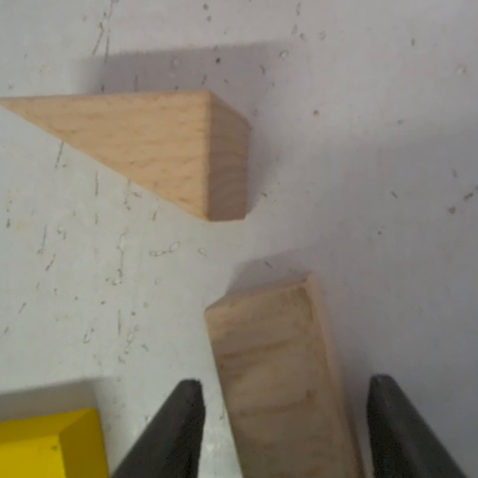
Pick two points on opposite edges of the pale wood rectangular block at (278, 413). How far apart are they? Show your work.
True size ≈ 2.8 cm
Endpoints: (230, 425), (344, 397)
Size in the image = √((344 - 230)² + (425 - 397)²) = 117 px
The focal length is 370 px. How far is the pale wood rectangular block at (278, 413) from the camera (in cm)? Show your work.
Depth = focal length · true size / size in the image = 370 · 2.8 / 117 = 8.9 cm
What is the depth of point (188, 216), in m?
0.11
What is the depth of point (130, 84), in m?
0.12
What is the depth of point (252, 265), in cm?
10.9
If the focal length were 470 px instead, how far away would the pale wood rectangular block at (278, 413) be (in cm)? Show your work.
Depth = focal length · true size / size in the image = 470 · 2.8 / 117 = 11.2 cm
